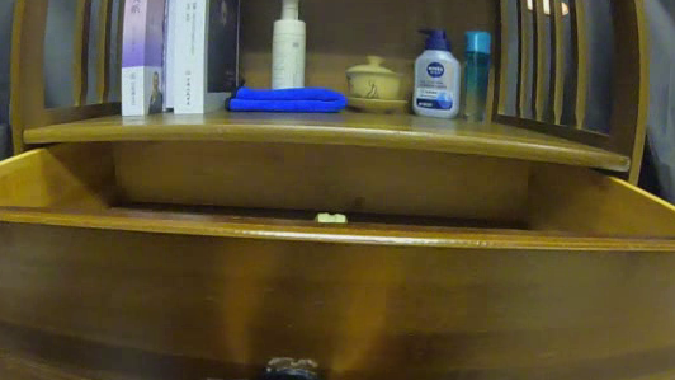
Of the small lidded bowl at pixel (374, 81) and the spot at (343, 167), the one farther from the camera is the small lidded bowl at pixel (374, 81).
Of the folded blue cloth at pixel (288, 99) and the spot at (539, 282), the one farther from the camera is the folded blue cloth at pixel (288, 99).
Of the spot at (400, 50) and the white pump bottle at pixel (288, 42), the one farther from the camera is the spot at (400, 50).
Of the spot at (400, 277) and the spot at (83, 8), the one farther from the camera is the spot at (83, 8).
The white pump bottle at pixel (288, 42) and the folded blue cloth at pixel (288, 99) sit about 4.2 in from each other.
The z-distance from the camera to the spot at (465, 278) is 4.6 in.
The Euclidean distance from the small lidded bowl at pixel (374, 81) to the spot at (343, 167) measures 6.0 in.
